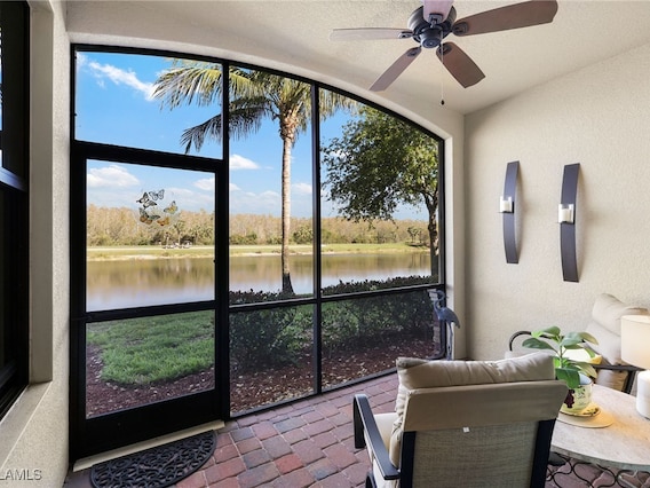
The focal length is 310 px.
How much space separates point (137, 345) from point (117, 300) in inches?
15.3

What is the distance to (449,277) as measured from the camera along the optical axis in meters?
4.18

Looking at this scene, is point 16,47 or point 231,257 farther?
point 231,257

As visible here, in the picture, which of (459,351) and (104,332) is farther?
(459,351)

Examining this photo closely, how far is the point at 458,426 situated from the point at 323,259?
2272 mm

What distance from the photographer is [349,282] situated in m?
3.53

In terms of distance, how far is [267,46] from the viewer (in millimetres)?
2832

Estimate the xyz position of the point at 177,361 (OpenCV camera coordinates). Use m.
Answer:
(-1.22, 0.98, 2.64)

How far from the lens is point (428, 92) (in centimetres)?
368

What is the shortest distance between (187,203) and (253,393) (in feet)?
6.07

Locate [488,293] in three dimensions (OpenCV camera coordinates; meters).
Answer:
(2.07, 0.63, 3.98)

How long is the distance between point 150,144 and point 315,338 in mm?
2314

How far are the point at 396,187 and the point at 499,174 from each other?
127 cm

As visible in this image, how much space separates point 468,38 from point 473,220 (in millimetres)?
2191

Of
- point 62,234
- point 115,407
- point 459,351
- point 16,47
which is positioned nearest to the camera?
point 16,47

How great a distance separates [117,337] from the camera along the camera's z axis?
7.93 feet

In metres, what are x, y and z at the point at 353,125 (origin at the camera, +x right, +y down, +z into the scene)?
(0.32, -1.36, 3.62)

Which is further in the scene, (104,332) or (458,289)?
(458,289)

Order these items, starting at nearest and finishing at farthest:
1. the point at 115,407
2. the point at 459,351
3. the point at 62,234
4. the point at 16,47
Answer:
the point at 16,47 → the point at 62,234 → the point at 115,407 → the point at 459,351

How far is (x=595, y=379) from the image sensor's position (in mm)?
2363

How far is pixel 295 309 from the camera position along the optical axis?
126 inches

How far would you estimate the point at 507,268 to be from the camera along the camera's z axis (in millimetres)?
3774

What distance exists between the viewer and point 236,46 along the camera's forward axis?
271 centimetres
